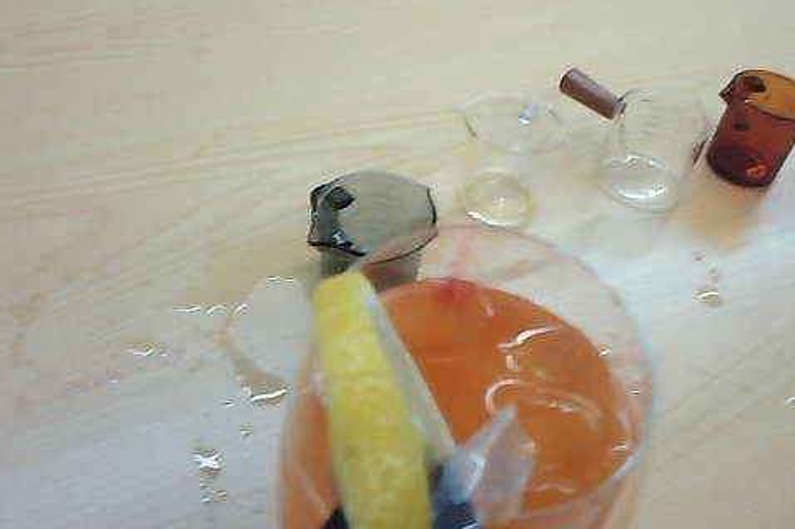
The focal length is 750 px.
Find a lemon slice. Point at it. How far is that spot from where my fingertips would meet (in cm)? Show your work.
Where the fingertips would meet: pixel (406, 487), depth ≈ 9.5 cm
Lemon slice: pixel (383, 453), depth ≈ 8.1 cm
Forward = object depth − fingertip depth = 8.1 − 9.5 = -1.4 cm
Right of the fingertips ≈ -0.1 cm
Down from the fingertips ≈ -0.9 cm
Straight-line distance = √(forward² + right² + down²) = √((-1.4)² + (-0.1)² + (-0.9)²) = 1.7 cm
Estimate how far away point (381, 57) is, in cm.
57.0
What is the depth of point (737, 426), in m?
0.37
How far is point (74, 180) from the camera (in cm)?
42.7
